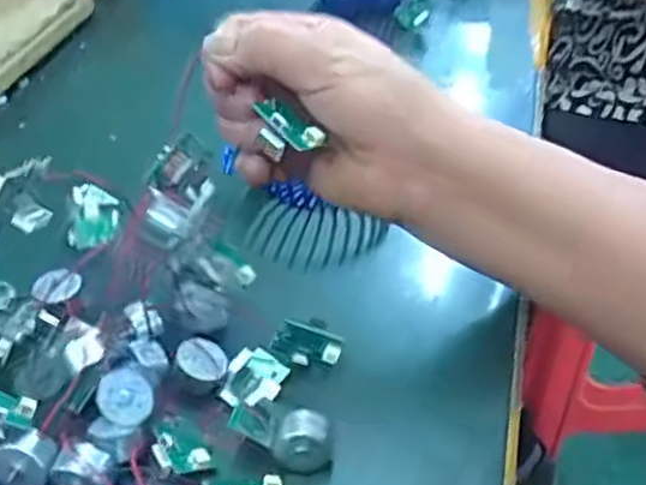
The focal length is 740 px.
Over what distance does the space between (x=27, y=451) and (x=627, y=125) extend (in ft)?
2.106

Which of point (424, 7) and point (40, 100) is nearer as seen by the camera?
point (40, 100)

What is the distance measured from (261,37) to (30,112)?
0.283 m

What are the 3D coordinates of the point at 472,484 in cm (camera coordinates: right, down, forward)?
(6.3, 10.2, 30.4)

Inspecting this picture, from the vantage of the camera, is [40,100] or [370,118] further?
[40,100]

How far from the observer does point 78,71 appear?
586 mm

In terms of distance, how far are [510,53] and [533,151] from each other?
0.898ft

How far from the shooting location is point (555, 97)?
0.809 meters

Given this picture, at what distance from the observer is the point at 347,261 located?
0.419 m

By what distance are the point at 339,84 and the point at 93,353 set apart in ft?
0.490

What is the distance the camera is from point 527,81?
54.7 centimetres

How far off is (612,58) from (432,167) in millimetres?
520

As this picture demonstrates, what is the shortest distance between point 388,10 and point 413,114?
34.1 centimetres

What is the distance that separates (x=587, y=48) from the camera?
0.773 meters

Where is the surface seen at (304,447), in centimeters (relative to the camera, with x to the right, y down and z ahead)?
(-0.7, 8.3, 29.6)

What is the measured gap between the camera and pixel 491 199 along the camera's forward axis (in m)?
0.315

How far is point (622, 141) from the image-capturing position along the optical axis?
0.752 m

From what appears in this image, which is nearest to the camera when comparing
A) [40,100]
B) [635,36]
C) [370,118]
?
[370,118]

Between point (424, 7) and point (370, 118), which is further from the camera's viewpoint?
point (424, 7)

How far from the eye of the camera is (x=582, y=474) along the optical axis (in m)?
1.030

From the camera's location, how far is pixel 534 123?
51.7cm

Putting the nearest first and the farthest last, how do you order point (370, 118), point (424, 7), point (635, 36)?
point (370, 118) < point (424, 7) < point (635, 36)

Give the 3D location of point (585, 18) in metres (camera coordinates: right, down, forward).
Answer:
(0.271, -0.230, 0.776)
